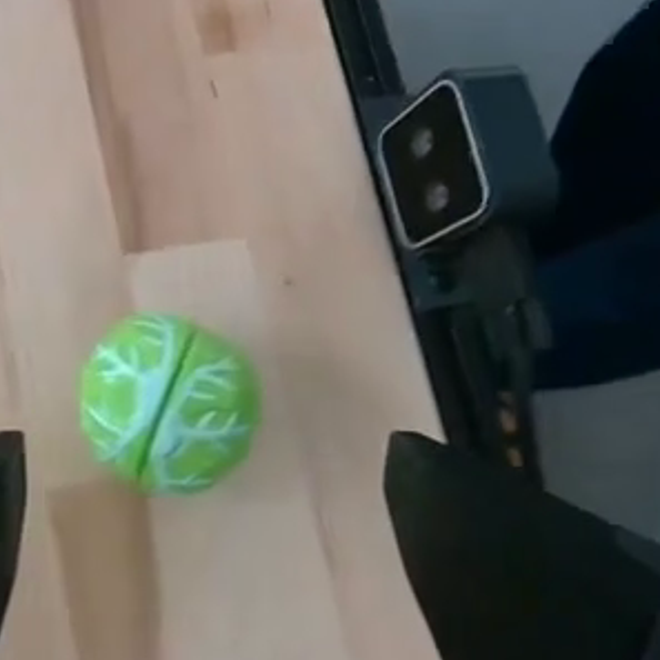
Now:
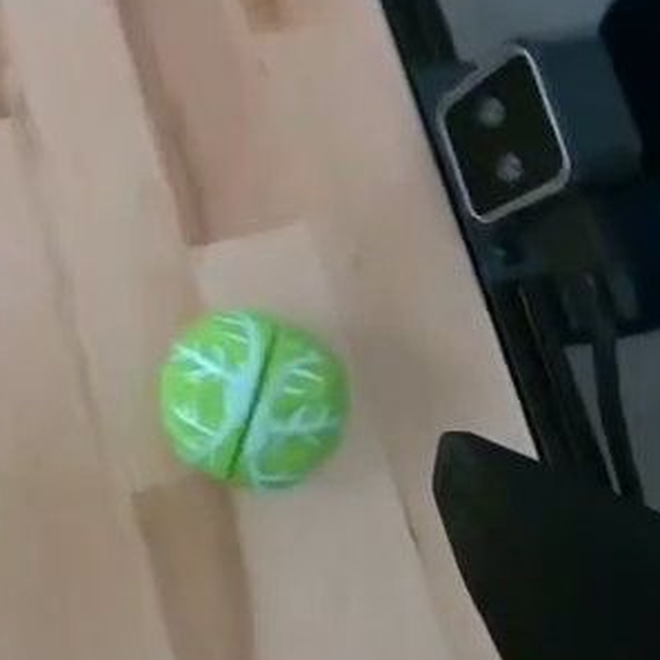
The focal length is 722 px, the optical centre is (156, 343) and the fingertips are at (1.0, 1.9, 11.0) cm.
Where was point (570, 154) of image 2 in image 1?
[489, 187]
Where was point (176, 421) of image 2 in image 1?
[90, 420]
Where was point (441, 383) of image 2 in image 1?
[363, 401]
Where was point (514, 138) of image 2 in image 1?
[441, 169]
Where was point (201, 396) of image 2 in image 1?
[112, 396]
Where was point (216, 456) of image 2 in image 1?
[124, 457]
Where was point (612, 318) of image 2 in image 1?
[528, 348]
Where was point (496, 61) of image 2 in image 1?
[427, 93]
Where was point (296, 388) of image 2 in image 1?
[205, 394]
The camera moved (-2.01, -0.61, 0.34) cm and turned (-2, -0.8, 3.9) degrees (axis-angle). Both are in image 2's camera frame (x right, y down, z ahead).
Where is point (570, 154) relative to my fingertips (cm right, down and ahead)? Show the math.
Match in image 1: (489, 187)
Lens distortion: small
Without the rotation = (489, 187) rotated by (2, 0.8, -3.9) degrees = (492, 136)
Shift in x = 492 - 570 = -78 px
Pixels from centre = 492 - 156 = 336 px
Depth = (focal length * move right - pixels from centre * move ahead) / shift = (722 * (-2.01) - 336 * 0.34) / (-78) = (-1451.22 - 114.24) / (-78) = -1565.46 / (-78) = 20.1 cm
Right of the camera = (x - centre x) * depth / focal length = (570 - 156) * 20.1 / 722 = 11.5 cm
Down from the camera = (y - centre y) * depth / focal length = (154 - 343) * 20.1 / 722 = -5.3 cm
Offset = (right, down, depth) - fingertips = (11.5, -5.3, 20.1) - (1.0, 1.9, 11.0) = (10.5, -7.2, 9.1) cm
Would the fingertips close on that exact spot? no
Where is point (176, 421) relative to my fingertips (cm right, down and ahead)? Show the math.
Match in image 1: (90, 420)
Lens distortion: small
Without the rotation = (90, 420) rotated by (2, 0.8, -3.9) degrees = (105, 398)
Shift in x = 105 - 176 = -71 px
Pixels from centre = 105 - 156 = -51 px
Depth = (focal length * move right - pixels from centre * move ahead) / shift = (722 * (-2.01) - (-51) * 0.34) / (-71) = (-1451.22 - (-17.34)) / (-71) = -1433.88 / (-71) = 20.2 cm
Right of the camera = (x - centre x) * depth / focal length = (176 - 156) * 20.2 / 722 = 0.6 cm
Down from the camera = (y - centre y) * depth / focal length = (421 - 343) * 20.2 / 722 = 2.2 cm
Offset = (right, down, depth) - fingertips = (0.6, 2.2, 20.2) - (1.0, 1.9, 11.0) = (-0.4, 0.3, 9.2) cm
Would the fingertips close on that exact spot? no
